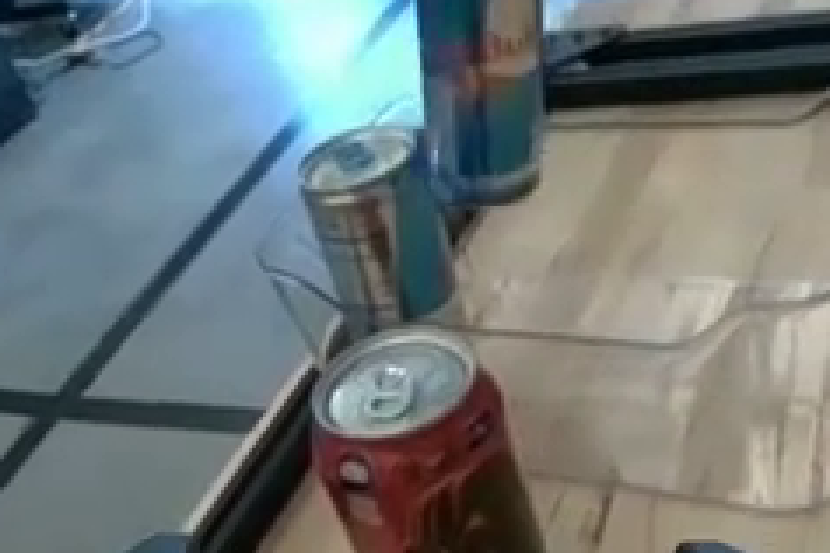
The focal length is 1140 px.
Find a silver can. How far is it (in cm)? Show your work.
Location: (376, 215)
Opposite edges: (319, 249), (439, 211)
Span in pixels = sqrt((439 - 319)^2 + (249 - 211)^2) = 126 px
Physical span: about 5.2 cm
Depth = focal length * physical span / span in pixels = 1140 * 5.2 / 126 = 47.0 cm
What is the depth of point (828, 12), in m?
0.719
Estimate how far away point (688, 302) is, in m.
0.553
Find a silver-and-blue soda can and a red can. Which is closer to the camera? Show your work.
Silver-and-blue soda can: at (478, 19), depth: about 45.1 cm
Red can: at (415, 460), depth: about 35.1 cm
Comparison: 35.1 < 45.1
Closer to the camera: red can
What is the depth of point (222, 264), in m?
2.495
